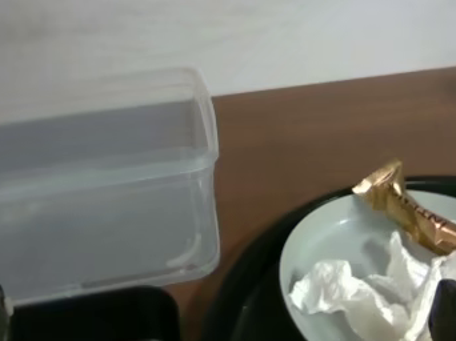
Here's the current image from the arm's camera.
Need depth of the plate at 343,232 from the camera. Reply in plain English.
About 13.4 in from the camera.
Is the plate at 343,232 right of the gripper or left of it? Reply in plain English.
Right for the plate at 343,232.
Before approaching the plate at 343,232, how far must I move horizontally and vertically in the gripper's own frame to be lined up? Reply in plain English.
It's 3.7 in right and 5.3 in down.
